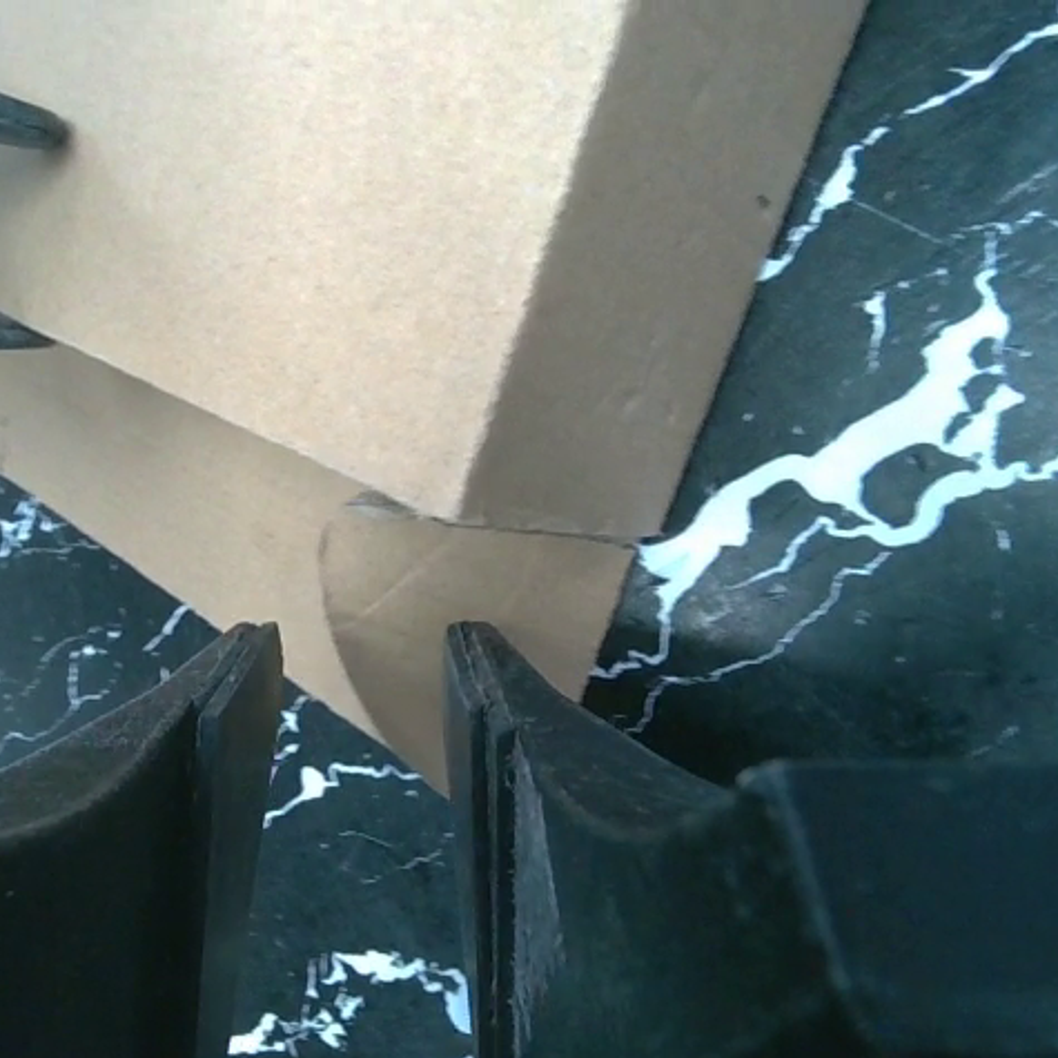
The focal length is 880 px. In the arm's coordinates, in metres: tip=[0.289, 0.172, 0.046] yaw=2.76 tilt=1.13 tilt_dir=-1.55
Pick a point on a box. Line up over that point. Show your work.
Box: at (433, 243)
Going straight down, the gripper lands at: (393, 641)
Gap right in the picture ≈ 0.041 m
Gap up in the picture ≈ 0.046 m
Picture right, in the arm's axes = (cos(yaw), sin(yaw)) = (cos(2.76), sin(2.76)) = (-0.928, 0.372)
Picture up, in the arm's axes = (-sin(yaw), cos(yaw)) = (-0.372, -0.928)
Move = gap right × picture right + gap up × picture up = 0.041 × (-0.928, 0.372) + 0.046 × (-0.372, -0.928) = (-0.055, -0.027) m
New position = tip + move = (0.289, 0.172) + (-0.055, -0.027) = (0.234, 0.145) m
Distance to move = √((-0.055)² + (-0.027)²) = 0.061 m
Lined up before the move (within 0.02 m)? 0.061 ≥ 0.02, so no
